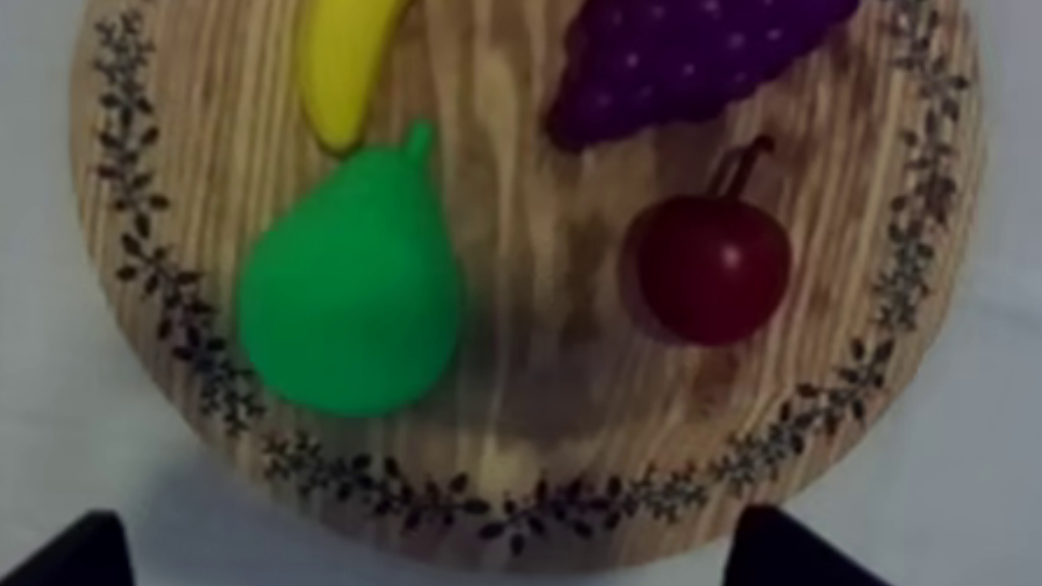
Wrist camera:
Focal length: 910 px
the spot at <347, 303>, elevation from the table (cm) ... 6
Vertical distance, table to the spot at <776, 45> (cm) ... 4
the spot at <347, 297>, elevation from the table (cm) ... 6
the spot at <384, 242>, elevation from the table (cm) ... 5
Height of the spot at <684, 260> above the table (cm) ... 4
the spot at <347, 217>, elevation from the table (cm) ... 5
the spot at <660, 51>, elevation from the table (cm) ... 4
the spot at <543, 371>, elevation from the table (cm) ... 0
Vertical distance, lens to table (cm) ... 31
